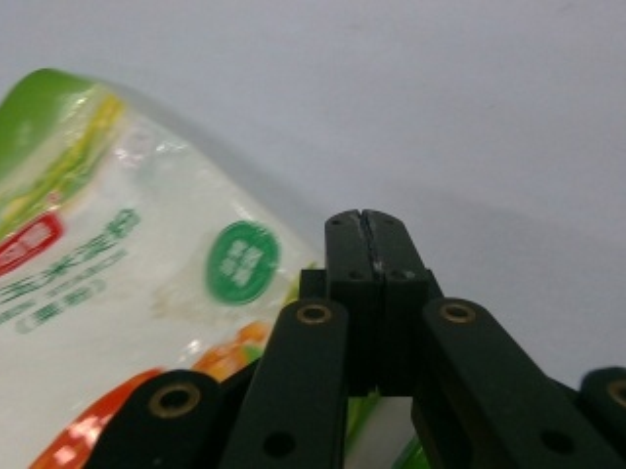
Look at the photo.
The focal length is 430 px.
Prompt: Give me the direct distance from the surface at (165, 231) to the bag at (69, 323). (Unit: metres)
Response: 0.048 metres

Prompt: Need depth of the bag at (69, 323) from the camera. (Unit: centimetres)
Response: 16.1 centimetres

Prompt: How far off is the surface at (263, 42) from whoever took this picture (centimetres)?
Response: 19.2 centimetres

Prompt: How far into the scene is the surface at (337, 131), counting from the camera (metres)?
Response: 0.166 metres

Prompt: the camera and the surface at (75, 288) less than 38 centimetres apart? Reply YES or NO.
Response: YES

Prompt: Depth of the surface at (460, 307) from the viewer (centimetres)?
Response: 7.4 centimetres

